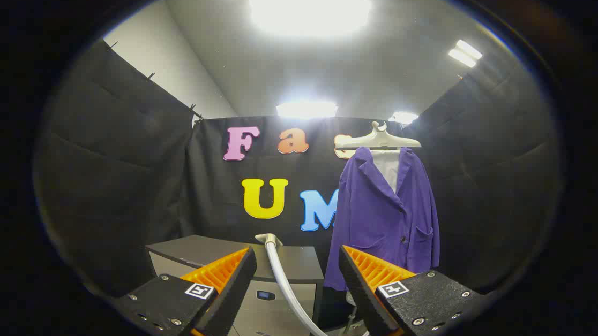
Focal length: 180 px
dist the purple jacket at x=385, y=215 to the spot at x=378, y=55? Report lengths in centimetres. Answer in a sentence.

The distance from the purple jacket at x=385, y=215 to the spot at x=378, y=55 is 209.7 cm.

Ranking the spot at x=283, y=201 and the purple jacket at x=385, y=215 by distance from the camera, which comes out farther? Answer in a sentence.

Ranking the spot at x=283, y=201 and the purple jacket at x=385, y=215 by depth, the farther comes out as the spot at x=283, y=201.

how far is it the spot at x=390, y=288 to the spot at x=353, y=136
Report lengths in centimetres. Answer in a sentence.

As the crow flies, the spot at x=390, y=288 to the spot at x=353, y=136 is 137.6 cm.

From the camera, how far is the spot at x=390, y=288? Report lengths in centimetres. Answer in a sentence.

Seen from the camera, the spot at x=390, y=288 lies at a depth of 6.1 cm.

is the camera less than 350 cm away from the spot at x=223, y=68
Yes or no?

yes

